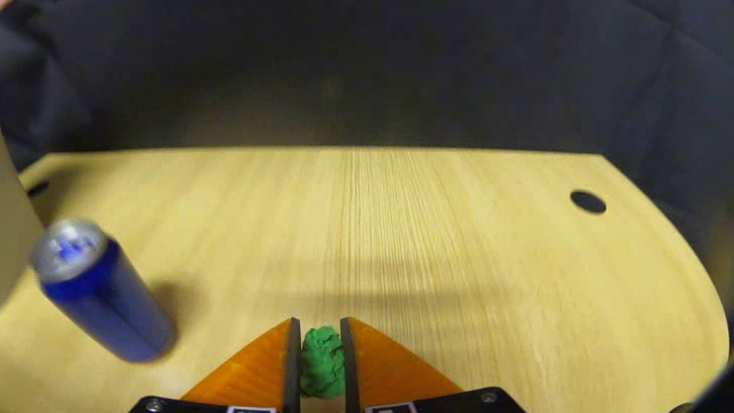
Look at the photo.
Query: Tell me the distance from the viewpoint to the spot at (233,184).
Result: 44.2 cm
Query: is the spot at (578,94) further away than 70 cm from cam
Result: no
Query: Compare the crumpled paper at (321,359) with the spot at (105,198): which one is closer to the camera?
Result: the crumpled paper at (321,359)
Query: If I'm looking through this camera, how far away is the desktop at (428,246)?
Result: 35.2 cm
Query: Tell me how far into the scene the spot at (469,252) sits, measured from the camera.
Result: 34.4 cm
